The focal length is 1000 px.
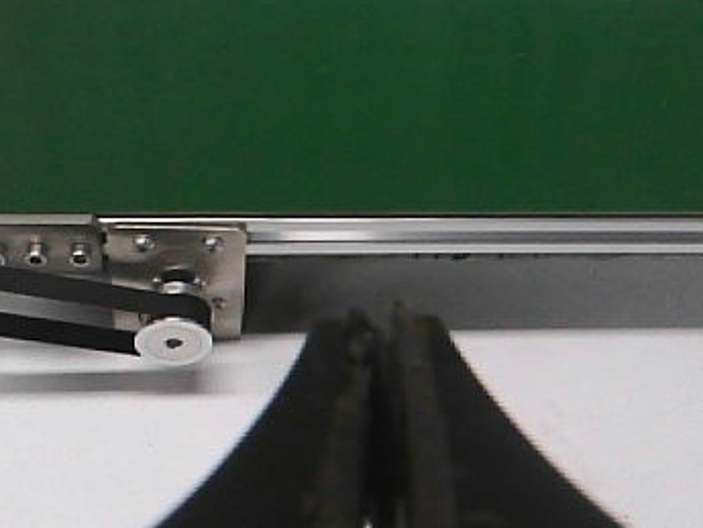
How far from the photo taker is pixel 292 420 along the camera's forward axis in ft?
0.32

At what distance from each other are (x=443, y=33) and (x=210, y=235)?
0.15 metres

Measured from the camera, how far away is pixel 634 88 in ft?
1.39

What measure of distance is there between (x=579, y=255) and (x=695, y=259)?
0.10 meters

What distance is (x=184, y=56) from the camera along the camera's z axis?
1.360ft

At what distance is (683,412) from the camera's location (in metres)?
0.41

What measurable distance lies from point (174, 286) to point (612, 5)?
247mm

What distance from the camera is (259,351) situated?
16.11 inches

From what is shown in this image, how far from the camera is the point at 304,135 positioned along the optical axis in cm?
39.0

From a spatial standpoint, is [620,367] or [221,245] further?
[620,367]

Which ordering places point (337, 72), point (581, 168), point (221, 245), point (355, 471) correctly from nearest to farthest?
point (355, 471), point (221, 245), point (581, 168), point (337, 72)

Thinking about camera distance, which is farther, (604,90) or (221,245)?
(604,90)

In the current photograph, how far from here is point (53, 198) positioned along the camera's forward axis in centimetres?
35.8

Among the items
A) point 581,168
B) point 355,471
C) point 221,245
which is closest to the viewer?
point 355,471

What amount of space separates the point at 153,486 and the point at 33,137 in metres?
0.14

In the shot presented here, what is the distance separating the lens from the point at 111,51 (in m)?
0.41

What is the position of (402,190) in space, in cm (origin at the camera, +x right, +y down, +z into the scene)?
(1.9, -2.8, 37.6)

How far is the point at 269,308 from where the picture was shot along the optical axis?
1.389 ft

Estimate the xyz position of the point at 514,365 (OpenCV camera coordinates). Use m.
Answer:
(0.067, 0.041, 0.415)

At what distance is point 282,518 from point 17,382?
338 mm

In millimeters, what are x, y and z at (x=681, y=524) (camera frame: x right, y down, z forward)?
(120, 94, 376)

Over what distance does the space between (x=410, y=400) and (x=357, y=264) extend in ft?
1.12
